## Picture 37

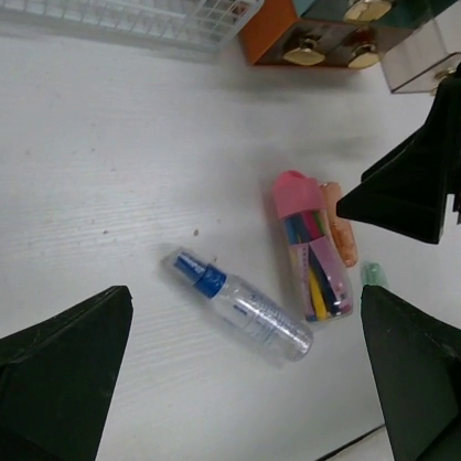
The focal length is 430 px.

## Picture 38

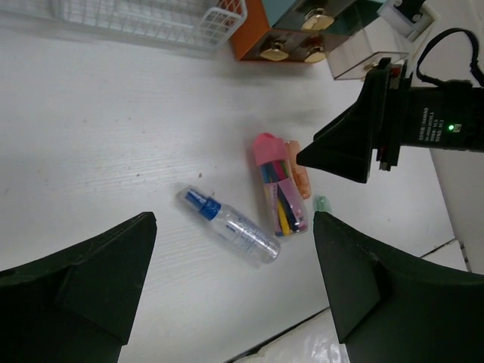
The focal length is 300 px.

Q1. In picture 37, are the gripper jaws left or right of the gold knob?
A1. Left

